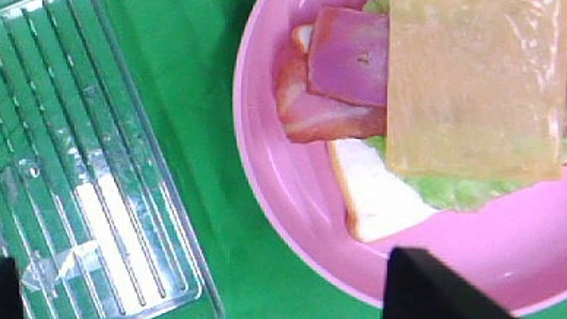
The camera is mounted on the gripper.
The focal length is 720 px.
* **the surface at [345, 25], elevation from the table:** 3.4 centimetres
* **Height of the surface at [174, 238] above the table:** 0.0 centimetres
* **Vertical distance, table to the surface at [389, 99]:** 3.2 centimetres
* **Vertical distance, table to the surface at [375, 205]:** 2.3 centimetres
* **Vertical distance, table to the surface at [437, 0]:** 3.4 centimetres
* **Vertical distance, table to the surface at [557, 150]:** 2.9 centimetres
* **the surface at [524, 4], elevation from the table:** 3.6 centimetres
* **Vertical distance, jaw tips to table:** 24.5 centimetres
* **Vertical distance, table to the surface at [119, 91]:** 0.0 centimetres
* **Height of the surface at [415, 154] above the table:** 2.8 centimetres
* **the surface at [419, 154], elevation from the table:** 2.8 centimetres
